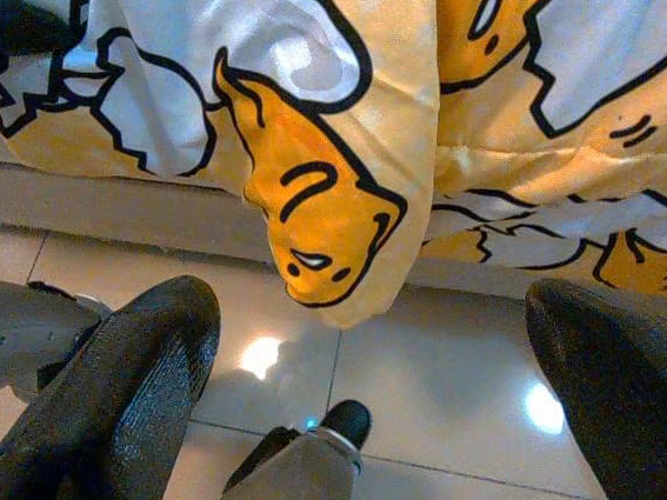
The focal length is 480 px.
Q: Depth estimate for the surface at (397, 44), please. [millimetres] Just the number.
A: 216
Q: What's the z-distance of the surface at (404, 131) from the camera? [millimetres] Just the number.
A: 238
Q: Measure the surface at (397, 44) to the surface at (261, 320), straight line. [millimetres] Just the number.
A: 591
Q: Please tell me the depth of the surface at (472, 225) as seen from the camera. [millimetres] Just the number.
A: 399
